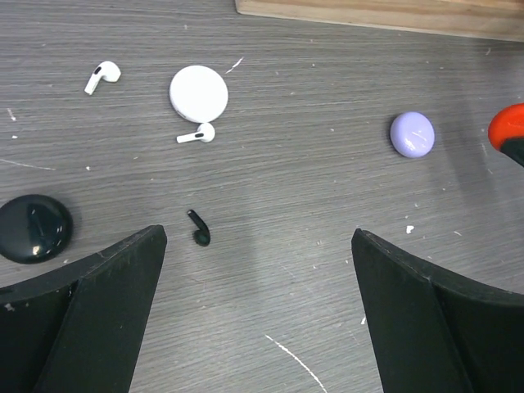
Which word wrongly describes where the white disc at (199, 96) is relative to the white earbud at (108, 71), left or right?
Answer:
Left.
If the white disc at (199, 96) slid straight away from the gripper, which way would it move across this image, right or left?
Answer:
Left.
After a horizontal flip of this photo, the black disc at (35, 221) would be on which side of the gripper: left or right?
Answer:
Right.
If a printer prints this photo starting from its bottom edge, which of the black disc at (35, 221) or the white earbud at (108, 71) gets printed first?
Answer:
The black disc.
